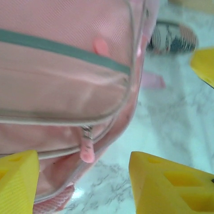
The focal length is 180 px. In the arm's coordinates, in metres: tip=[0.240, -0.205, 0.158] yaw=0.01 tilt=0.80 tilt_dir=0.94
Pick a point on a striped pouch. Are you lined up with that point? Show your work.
Striped pouch: pixel (172, 37)
Spot straight below the gripper: (49, 147)
Offset right in the image ≈ 0.237 m
Offset up in the image ≈ 0.174 m
Image right, in the arm's axes = (cos(yaw), sin(yaw)) = (cos(0.01), sin(0.01)) = (1.000, 0.010)
Image up, in the arm's axes = (-sin(yaw), cos(yaw)) = (-0.010, 1.000)
Move = offset right * image right + offset up * image up = 0.237 * (1.000, 0.010) + 0.174 * (-0.010, 1.000) = (0.235, 0.176) m
New position = tip + move = (0.240, -0.205) + (0.235, 0.176) = (0.475, -0.029) m
Distance to move = sqrt(0.235^2 + 0.176^2) = 0.294 m
Lined up (within 0.02 m)? 0.294 >= 0.02, so no
